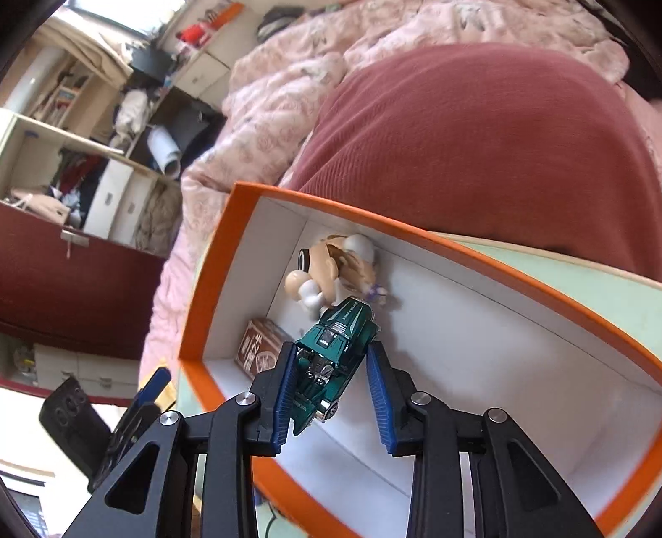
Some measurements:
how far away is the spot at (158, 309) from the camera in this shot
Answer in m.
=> approx. 0.775 m
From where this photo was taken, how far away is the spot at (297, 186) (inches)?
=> approx. 8.3 in
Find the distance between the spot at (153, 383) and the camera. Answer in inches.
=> approx. 8.1 in
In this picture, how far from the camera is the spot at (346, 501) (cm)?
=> approx. 9.0 cm
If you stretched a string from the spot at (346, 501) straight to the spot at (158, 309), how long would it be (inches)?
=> approx. 36.7 in
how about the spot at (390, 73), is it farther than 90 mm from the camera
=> yes
